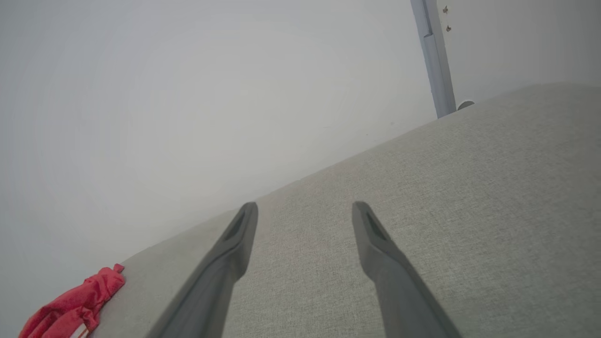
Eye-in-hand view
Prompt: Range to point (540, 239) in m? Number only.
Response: 0.172

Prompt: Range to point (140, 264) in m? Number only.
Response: 0.550

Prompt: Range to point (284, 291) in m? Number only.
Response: 0.259

